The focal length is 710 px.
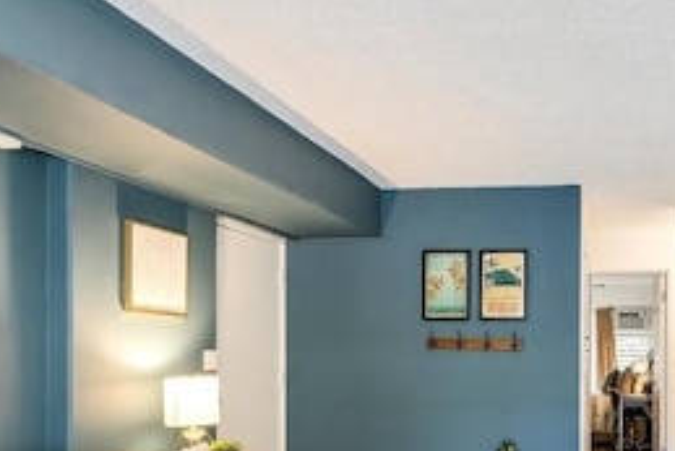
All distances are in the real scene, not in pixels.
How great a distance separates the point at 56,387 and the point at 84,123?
1.34 m

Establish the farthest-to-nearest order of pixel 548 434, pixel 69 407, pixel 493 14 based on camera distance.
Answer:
pixel 548 434 → pixel 69 407 → pixel 493 14

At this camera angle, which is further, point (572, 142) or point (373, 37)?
point (572, 142)

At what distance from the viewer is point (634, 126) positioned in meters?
3.69

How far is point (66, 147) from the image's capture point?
3.36m

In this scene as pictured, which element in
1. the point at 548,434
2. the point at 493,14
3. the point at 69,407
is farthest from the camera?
the point at 548,434

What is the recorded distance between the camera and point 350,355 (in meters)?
5.50

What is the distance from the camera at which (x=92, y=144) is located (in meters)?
3.29

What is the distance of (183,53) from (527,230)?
2.81 m

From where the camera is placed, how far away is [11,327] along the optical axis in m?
3.59

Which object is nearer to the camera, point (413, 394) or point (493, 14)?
point (493, 14)

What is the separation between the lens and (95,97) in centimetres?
281

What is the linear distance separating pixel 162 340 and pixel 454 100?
213 centimetres

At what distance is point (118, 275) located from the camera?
4.11 meters

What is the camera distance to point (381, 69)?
324cm

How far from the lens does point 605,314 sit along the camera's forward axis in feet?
31.6

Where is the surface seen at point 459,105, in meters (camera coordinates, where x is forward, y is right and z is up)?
(3.63, 0.63, 0.58)

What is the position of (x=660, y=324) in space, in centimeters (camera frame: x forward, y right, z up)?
(669, 326, -97)

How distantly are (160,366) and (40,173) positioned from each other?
1.16m

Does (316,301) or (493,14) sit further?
(316,301)

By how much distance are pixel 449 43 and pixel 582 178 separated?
7.67ft

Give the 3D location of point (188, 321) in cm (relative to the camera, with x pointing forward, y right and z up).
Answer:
(460, -84, -61)

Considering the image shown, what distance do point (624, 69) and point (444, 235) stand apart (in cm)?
255
